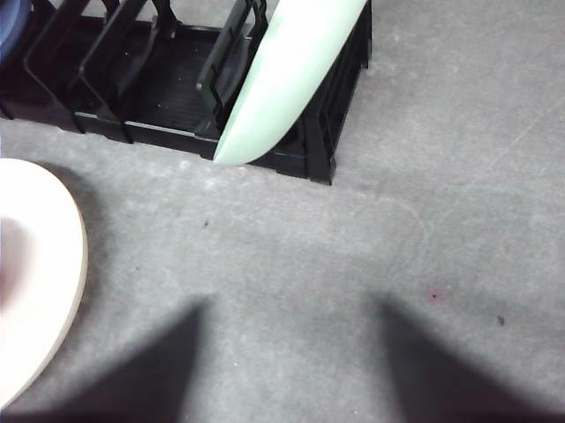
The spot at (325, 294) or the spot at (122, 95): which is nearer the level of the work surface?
The spot at (325, 294).
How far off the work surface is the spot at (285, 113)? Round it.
4 inches.
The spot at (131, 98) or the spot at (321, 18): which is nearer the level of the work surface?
The spot at (131, 98).
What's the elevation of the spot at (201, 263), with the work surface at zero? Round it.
0 inches.
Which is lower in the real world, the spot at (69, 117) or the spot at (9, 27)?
The spot at (69, 117).
